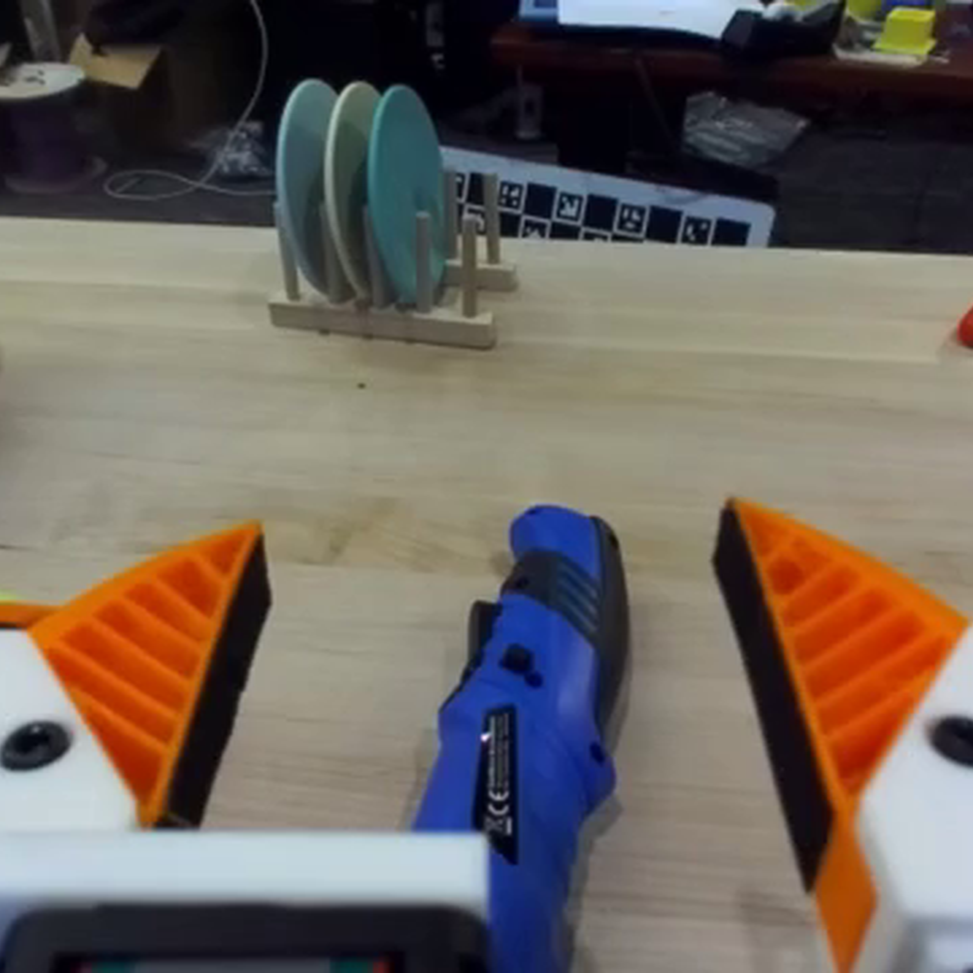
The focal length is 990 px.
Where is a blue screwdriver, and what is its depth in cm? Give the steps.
Location: (528, 717)
Opposite edges: (437, 717), (611, 758)
Size in pixels = √((611 - 437)² + (758 - 717)²) = 179 px
Real size ≈ 5.5 cm
Depth = focal length · real size / size in pixels = 990 · 5.5 / 179 = 30.4 cm
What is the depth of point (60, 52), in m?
3.260
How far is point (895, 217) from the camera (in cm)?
290.1
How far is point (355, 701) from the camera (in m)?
0.355
